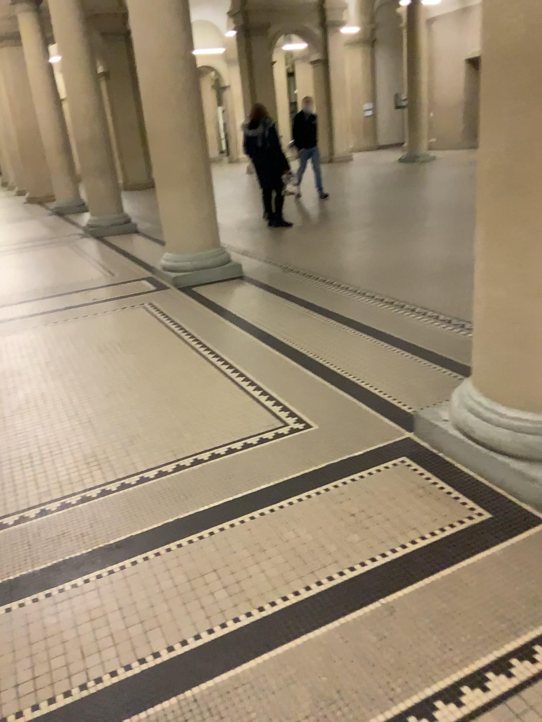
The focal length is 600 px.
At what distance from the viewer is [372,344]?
12.3 feet

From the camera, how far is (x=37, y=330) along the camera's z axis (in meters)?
4.73

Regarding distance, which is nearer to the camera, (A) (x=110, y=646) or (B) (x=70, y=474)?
(A) (x=110, y=646)

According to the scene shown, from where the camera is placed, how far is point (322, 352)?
368 centimetres

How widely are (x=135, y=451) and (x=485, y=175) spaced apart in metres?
1.86

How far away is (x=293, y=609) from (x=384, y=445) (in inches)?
38.9

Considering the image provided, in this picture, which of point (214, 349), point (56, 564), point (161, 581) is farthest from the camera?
point (214, 349)

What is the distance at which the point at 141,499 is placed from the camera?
93.8 inches

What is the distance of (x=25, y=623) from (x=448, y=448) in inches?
64.7

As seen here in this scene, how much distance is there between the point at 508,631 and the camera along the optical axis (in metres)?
1.61

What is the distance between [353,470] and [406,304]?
2.27 m

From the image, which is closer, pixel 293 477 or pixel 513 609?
pixel 513 609

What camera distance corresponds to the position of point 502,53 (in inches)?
73.3

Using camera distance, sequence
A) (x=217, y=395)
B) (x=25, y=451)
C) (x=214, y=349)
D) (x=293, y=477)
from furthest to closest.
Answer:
(x=214, y=349) → (x=217, y=395) → (x=25, y=451) → (x=293, y=477)

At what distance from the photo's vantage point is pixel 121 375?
145 inches

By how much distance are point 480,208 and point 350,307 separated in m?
2.47

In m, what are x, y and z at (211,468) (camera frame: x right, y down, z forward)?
(-0.25, 0.49, 2.56)

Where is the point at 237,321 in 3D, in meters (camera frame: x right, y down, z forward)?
(-0.24, -0.23, 4.42)

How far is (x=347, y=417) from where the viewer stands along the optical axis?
9.37 ft

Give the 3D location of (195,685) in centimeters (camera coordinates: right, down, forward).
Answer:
(-19, 86, 154)

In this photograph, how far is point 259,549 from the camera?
6.62ft

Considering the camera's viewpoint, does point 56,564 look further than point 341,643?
Yes

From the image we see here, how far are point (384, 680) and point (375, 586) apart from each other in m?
0.33
